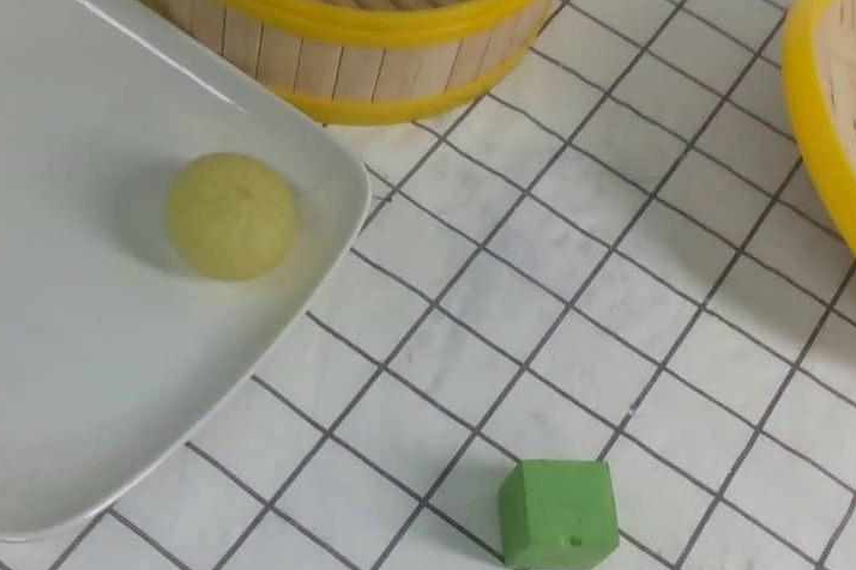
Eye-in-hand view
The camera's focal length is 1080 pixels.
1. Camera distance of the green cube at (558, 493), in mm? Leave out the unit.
404
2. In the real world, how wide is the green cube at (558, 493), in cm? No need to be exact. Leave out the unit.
4
